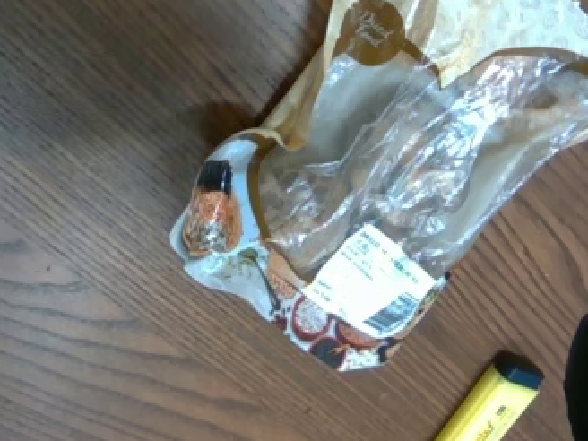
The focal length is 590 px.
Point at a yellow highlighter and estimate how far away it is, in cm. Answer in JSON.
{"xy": [502, 395], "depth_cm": 28.1}
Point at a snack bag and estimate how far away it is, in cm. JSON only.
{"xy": [529, 18], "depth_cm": 19.2}
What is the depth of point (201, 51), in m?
0.217
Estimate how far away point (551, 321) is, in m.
0.084
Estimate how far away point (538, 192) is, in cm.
25.5
